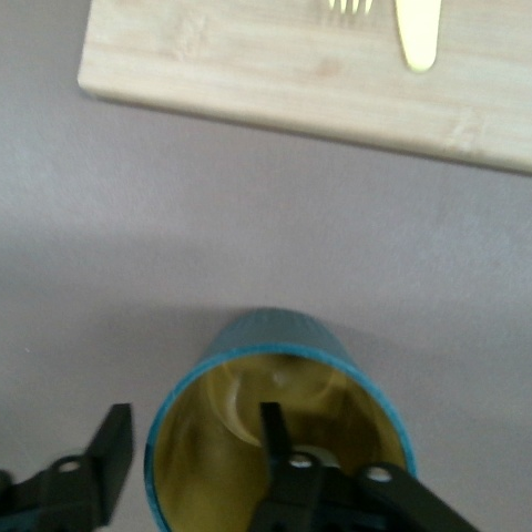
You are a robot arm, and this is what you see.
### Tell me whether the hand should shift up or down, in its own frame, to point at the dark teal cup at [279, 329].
up

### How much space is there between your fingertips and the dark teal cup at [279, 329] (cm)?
4.9

